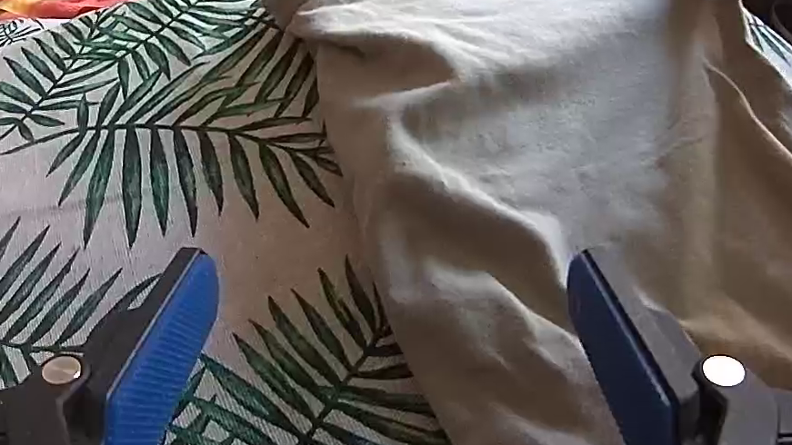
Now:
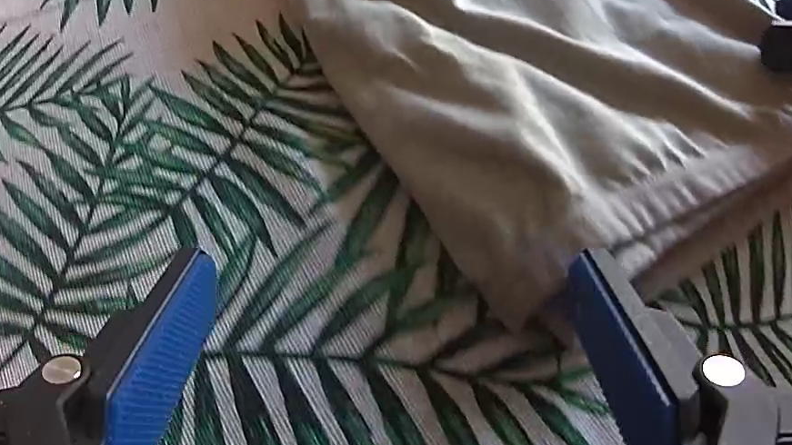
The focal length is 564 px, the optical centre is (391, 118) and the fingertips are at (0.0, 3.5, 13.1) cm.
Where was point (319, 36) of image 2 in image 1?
[402, 322]
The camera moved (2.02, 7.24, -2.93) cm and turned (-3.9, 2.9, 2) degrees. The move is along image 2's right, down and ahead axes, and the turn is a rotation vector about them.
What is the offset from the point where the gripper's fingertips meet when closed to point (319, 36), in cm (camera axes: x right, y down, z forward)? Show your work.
Same point in image 1: (402, 322)
Lens distortion: small
Without the rotation = (402, 322) rotated by (3.9, -2.9, -2) degrees = (380, 280)
Shift in y = 280 − 36 = 244 px
Pixels from centre = 280 − 118 = 162 px
Depth = (focal length × move down − pixels from centre × move ahead) ÷ shift = (564 × 7.24 − 162 × (-2.93)) ÷ 244 = (4083.36 − (-474.66)) ÷ 244 = 4558.02 ÷ 244 = 18.7 cm
Right of the camera = (x − centre x) × depth ÷ focal length = (319 − 391) × 18.7 ÷ 564 = -2.4 cm
Down from the camera = (y − centre y) × depth ÷ focal length = (36 − 118) × 18.7 ÷ 564 = -2.7 cm
Offset = (right, down, depth) − fingertips = (-2.4, -2.7, 18.7) − (0.0, 3.5, 13.1) = (-2.4, -6.2, 5.6) cm
Between the fingers? no
